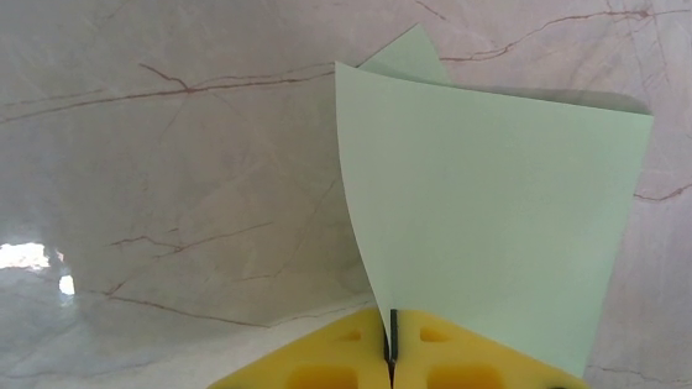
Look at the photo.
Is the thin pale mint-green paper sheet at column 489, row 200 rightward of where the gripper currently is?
Yes
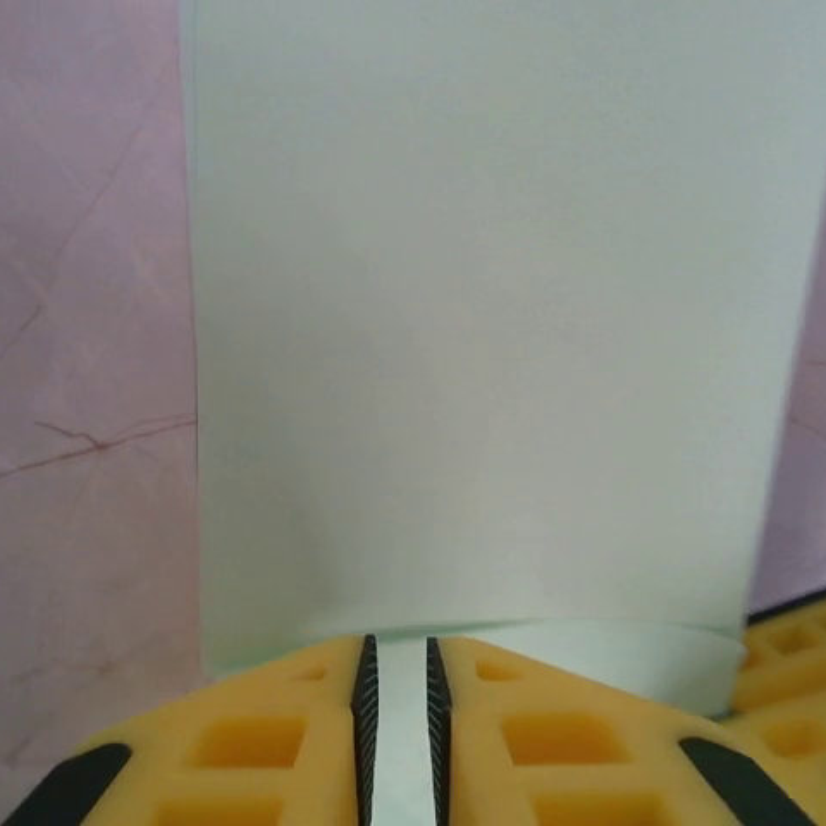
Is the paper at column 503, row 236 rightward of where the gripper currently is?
Yes
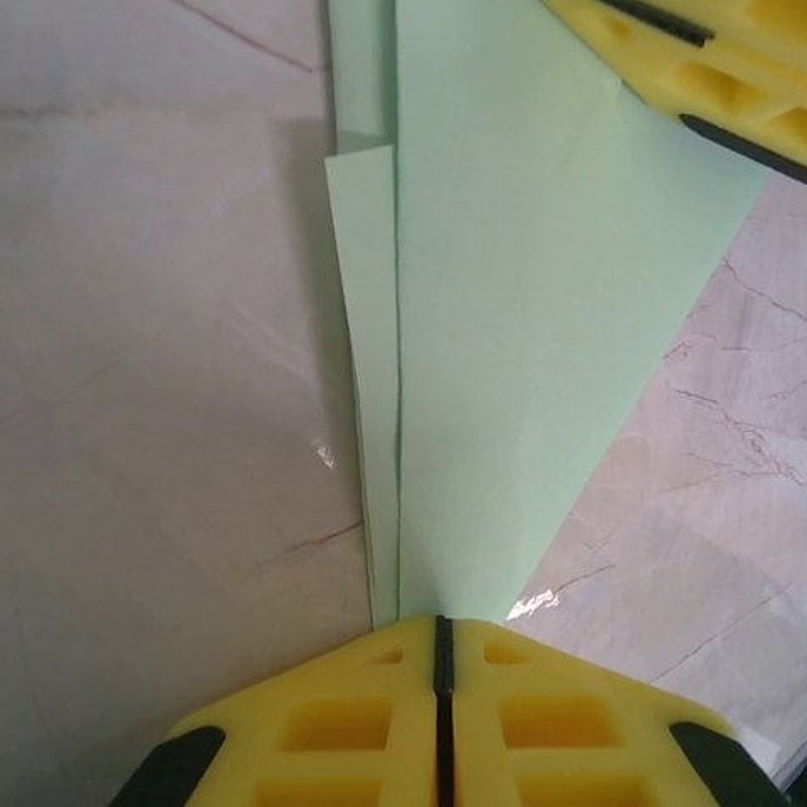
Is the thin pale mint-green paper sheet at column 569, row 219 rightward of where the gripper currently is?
Yes
